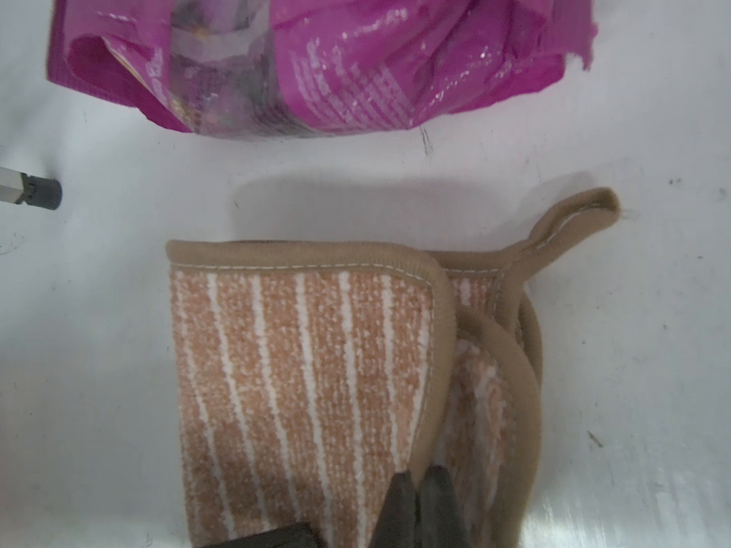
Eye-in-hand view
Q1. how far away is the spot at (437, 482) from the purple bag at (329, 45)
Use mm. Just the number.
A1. 98

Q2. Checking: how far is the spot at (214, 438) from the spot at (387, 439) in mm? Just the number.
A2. 69

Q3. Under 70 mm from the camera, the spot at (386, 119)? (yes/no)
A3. no

